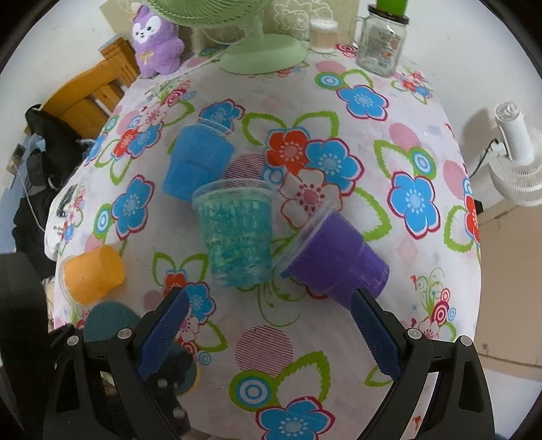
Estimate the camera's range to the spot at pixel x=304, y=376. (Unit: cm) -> roughly 17 cm
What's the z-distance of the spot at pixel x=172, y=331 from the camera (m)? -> roughly 0.09 m
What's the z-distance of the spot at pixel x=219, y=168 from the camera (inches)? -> roughly 8 in
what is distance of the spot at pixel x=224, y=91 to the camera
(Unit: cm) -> roughly 29 cm
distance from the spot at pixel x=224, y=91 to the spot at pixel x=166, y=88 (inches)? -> roughly 6 in
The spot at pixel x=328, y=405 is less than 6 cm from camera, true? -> no
